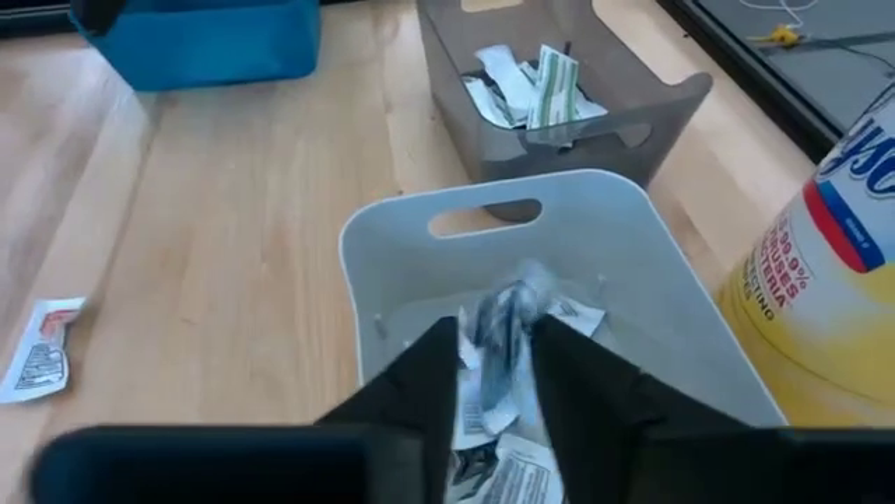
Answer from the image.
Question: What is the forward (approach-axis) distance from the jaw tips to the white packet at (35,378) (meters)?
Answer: 0.105m

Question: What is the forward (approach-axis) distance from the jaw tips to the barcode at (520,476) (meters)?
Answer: 0.049m

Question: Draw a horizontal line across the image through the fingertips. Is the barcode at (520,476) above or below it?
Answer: below

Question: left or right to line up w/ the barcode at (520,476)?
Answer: right

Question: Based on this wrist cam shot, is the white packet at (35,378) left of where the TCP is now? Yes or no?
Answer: yes

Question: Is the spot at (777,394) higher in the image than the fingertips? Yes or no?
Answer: no

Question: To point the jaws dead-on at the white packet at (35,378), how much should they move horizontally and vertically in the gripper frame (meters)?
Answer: left 0.233m; down 0.092m

